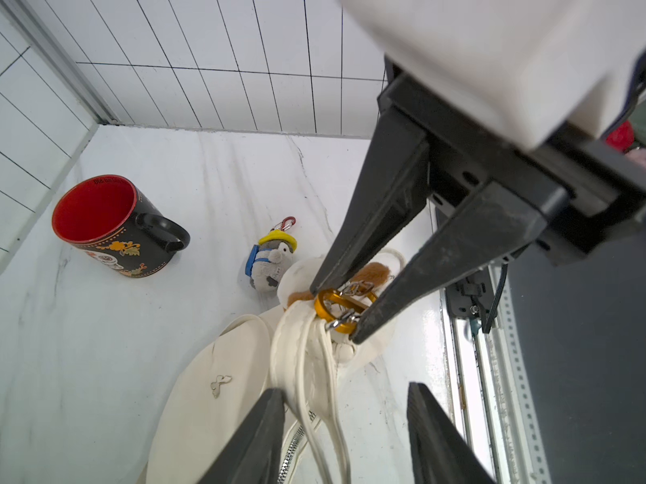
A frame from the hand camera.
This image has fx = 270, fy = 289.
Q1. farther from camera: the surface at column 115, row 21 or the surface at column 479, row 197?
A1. surface at column 115, row 21

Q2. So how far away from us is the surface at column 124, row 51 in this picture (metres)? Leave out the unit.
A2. 0.514

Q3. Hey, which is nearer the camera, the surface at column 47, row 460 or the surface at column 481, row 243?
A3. surface at column 481, row 243

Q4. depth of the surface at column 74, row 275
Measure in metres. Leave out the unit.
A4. 0.435

